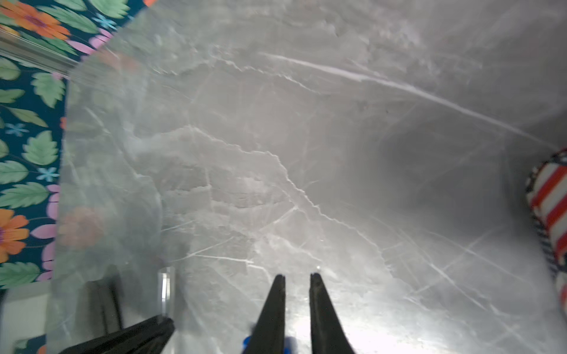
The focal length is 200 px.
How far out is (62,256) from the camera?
406 millimetres

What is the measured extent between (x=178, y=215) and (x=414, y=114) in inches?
11.00

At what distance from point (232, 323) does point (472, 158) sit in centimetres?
24.9

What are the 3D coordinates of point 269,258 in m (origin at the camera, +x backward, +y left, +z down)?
(-0.192, 0.022, 0.078)

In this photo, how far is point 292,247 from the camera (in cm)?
18.3

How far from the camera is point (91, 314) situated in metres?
0.270

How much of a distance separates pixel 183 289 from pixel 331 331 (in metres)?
0.246

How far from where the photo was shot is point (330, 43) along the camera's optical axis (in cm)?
18.5

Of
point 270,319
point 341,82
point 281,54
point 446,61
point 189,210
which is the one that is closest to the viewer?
point 270,319

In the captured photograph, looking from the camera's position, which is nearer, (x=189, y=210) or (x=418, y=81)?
(x=418, y=81)

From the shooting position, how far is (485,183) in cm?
12.7

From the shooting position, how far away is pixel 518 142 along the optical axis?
0.122 meters

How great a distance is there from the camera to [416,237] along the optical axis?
14.1 centimetres

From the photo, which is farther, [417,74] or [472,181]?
[417,74]

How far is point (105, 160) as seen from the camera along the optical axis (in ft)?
1.183

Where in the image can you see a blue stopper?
(247, 340)

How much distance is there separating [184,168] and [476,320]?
30.5 cm

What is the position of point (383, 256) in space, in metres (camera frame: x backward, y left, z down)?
(-0.149, -0.069, 0.059)
